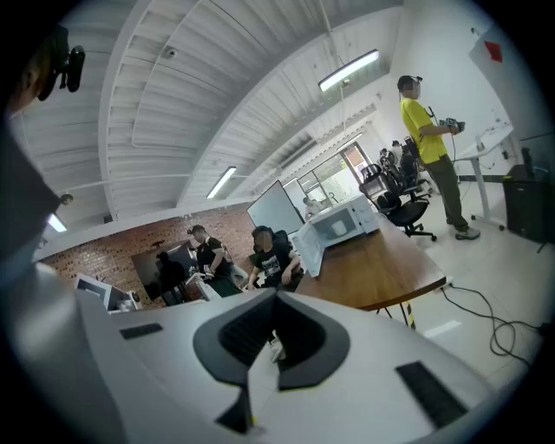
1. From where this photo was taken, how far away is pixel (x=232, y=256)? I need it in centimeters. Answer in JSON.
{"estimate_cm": 367.6}
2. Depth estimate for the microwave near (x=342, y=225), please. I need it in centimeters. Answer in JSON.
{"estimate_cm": 89.5}
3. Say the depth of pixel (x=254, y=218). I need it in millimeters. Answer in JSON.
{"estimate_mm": 2890}
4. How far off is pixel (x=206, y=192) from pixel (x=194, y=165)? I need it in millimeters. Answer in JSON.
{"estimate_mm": 1590}
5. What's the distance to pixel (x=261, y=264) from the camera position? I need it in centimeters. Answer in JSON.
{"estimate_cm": 153.2}
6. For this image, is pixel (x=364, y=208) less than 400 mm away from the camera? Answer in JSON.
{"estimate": false}
